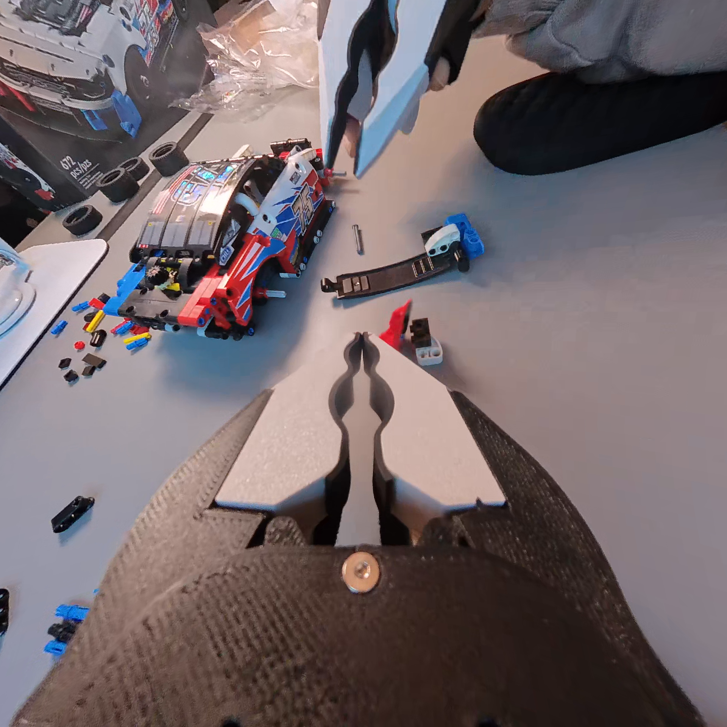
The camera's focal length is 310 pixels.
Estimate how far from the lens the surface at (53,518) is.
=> 186 mm
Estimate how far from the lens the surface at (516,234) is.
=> 223 mm
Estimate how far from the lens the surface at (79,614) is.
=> 158 mm
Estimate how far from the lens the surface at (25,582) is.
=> 178 mm
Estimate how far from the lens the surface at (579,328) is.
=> 177 mm
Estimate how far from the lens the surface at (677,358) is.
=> 157 mm
